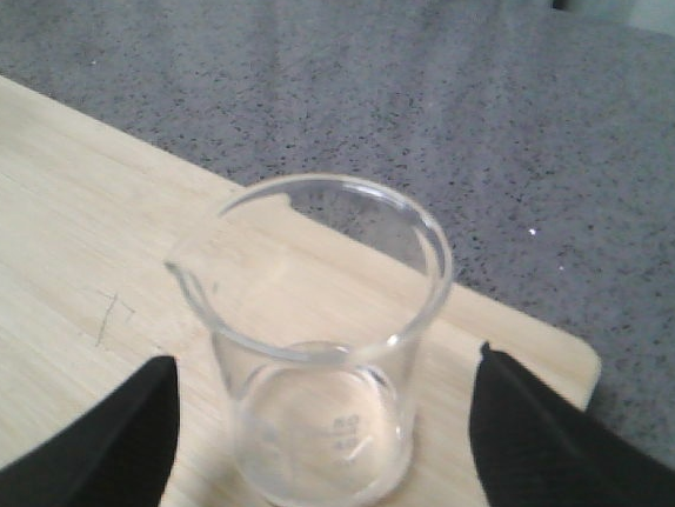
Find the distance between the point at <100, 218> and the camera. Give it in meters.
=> 0.21 m
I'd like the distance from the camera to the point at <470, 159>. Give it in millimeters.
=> 272 mm
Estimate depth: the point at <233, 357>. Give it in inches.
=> 6 in
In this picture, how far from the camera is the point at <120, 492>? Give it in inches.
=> 3 in
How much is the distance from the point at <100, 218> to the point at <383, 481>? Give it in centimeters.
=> 14 cm
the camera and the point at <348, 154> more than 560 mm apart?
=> no
